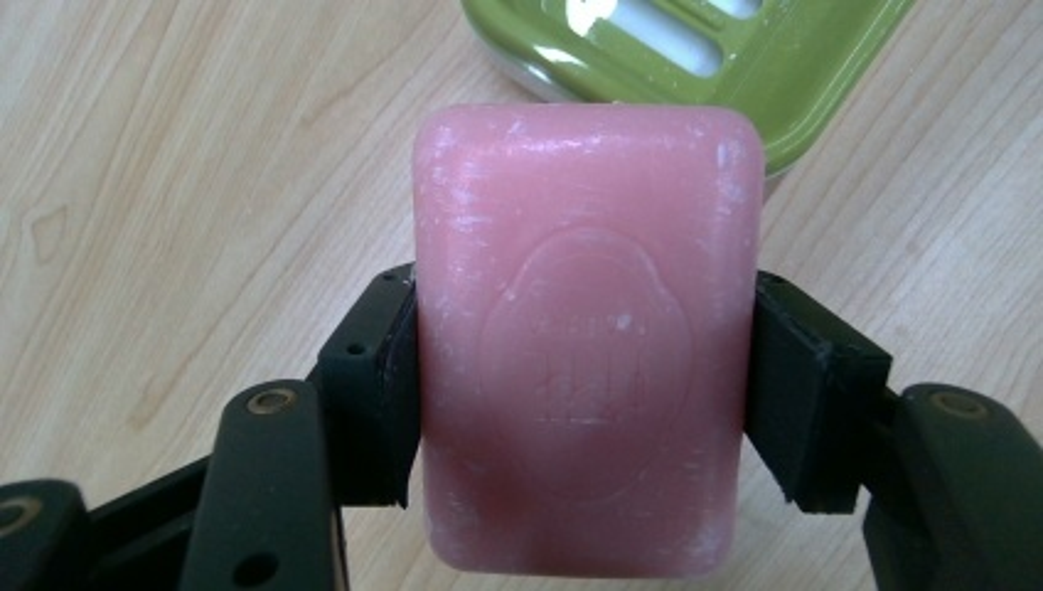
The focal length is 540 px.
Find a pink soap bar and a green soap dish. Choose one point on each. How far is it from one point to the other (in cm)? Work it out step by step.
Pink soap bar: pixel (589, 203), depth ≈ 7.3 cm
Green soap dish: pixel (768, 57), depth ≈ 13.3 cm
Gap across the image ≈ 7.1 cm
Depth gap = 13.3 − 7.3 = 6.0 cm
Distance = √(gap across the image² + depth gap²) = √(7.1² + 6.0²) = 9.3 cm
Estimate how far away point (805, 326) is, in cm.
7.3
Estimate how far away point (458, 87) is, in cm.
15.5
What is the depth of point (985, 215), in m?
0.15
